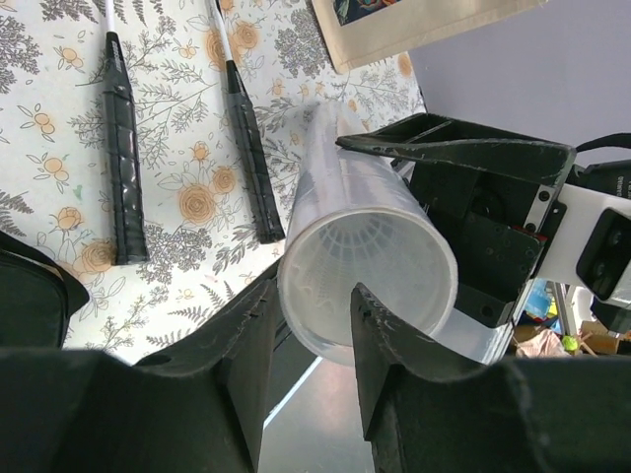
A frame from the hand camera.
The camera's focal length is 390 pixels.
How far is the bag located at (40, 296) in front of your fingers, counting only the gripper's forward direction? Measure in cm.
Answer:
7.1 cm
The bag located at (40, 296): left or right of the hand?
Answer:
left
